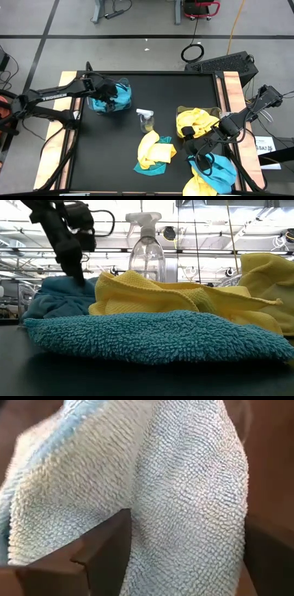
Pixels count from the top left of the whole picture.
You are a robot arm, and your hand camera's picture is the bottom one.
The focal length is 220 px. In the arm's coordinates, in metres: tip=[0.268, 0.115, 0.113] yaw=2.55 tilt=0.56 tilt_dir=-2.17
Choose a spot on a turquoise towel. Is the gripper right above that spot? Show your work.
Turquoise towel: pixel (169, 476)
Going straight down, the gripper lands at: (184, 523)
Gap right in the image ≈ -0.007 m
Gap up in the image ≈ 0.022 m
Image right, in the arm's axes = (cos(yaw), sin(yaw)) = (cos(2.55), sin(2.55)) = (-0.830, 0.558)
Image up, in the arm's axes = (-sin(yaw), cos(yaw)) = (-0.558, -0.830)
Move = gap right * image right + gap up * image up = -0.007 * (-0.830, 0.558) + 0.022 * (-0.558, -0.830) = (-0.006, -0.022) m
New position = tip + move = (0.268, 0.115) + (-0.006, -0.022) = (0.262, 0.093) m
Distance to move = sqrt((-0.006)^2 + (-0.022)^2) = 0.023 m
Lined up (within 0.02 m)? 0.023 >= 0.02, so no
